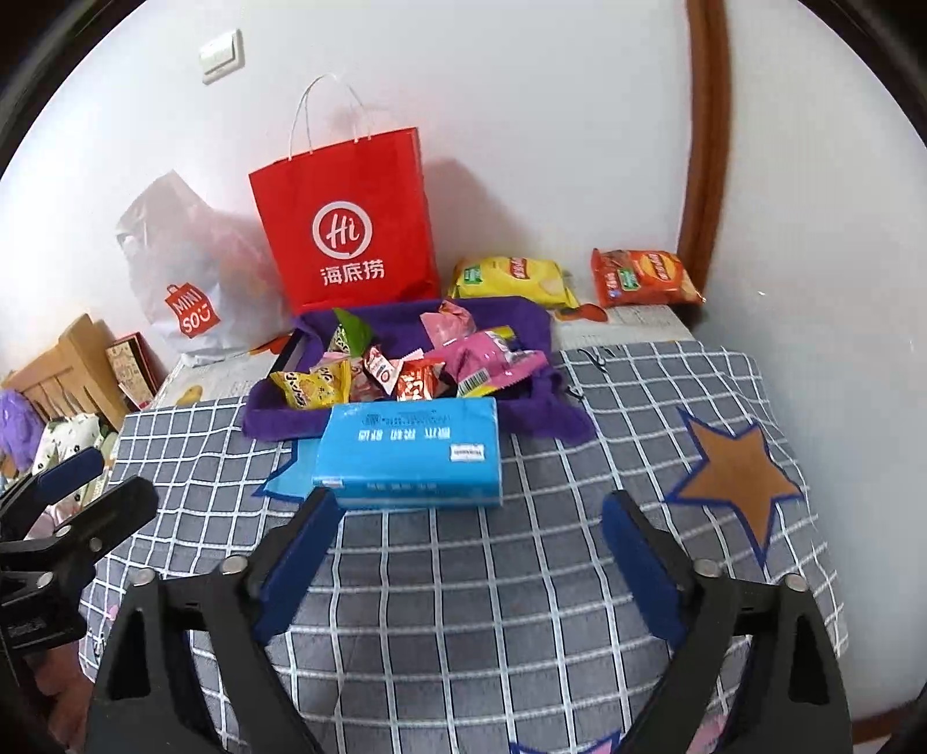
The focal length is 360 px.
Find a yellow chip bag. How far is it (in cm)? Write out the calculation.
Location: (513, 279)
Endpoints: (454, 274), (566, 286)
Size in the image = √((566 − 454)² + (286 − 274)²) = 113 px
Actual size ≈ 16.9 cm
Depth = focal length × actual size / size in the image = 360 × 16.9 / 113 = 53.8 cm
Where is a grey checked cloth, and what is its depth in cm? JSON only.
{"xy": [736, 470], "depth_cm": 28.8}
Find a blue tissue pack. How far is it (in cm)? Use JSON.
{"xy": [412, 450], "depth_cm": 27.6}
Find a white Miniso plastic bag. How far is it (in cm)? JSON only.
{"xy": [186, 273], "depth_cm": 36.2}
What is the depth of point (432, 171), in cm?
47.7
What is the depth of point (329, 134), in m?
0.411
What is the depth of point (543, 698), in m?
0.180
